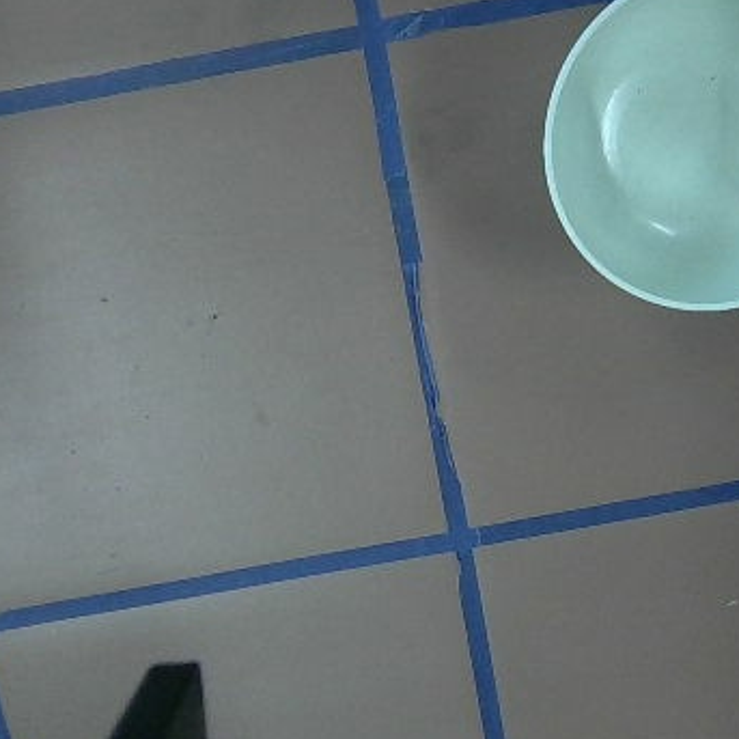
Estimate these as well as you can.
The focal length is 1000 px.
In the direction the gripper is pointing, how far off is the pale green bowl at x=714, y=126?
around 29.7 cm
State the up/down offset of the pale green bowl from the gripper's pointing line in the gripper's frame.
11.1 cm up
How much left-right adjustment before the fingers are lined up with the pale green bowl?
11.3 cm to the right
